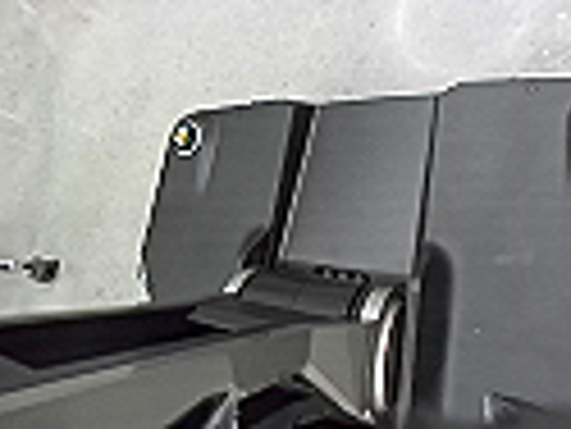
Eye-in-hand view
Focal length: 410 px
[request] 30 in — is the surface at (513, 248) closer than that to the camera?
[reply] yes
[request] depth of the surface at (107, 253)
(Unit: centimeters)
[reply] Along the camera's viewing axis, the surface at (107, 253) is 111.6 cm out.
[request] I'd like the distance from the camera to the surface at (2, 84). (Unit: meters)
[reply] In this image, the depth of the surface at (2, 84) is roughly 1.491 m.
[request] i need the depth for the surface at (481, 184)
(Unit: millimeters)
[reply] The distance between the lens and the surface at (481, 184) is 410 mm.
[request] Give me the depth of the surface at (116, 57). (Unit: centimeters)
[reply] In this image, the depth of the surface at (116, 57) is roughly 119.8 cm.
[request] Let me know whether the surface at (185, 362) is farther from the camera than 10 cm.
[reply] yes
